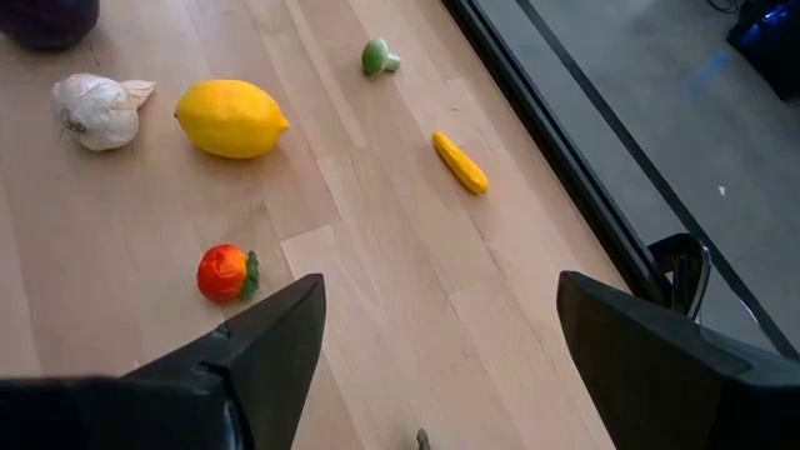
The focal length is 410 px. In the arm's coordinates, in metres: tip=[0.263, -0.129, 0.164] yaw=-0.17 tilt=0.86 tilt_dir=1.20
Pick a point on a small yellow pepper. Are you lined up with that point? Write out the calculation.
Small yellow pepper: at (461, 163)
Going straight down, the gripper lands at: (357, 375)
Gap right in the image ~ 0.073 m
Gap up in the image ~ 0.160 m
Image right, in the arm's axes = (cos(yaw), sin(yaw)) = (cos(-0.17), sin(-0.17)) = (0.986, -0.169)
Image up, in the arm's axes = (-sin(yaw), cos(yaw)) = (0.169, 0.986)
Move = gap right * image right + gap up * image up = 0.073 * (0.986, -0.169) + 0.160 * (0.169, 0.986) = (0.099, 0.145) m
New position = tip + move = (0.263, -0.129) + (0.099, 0.145) = (0.362, 0.016) m
Length of the move = sqrt(0.099**2 + 0.145**2) = 0.176 m
Lined up (within 0.02 m)? 0.176 >= 0.02, so no
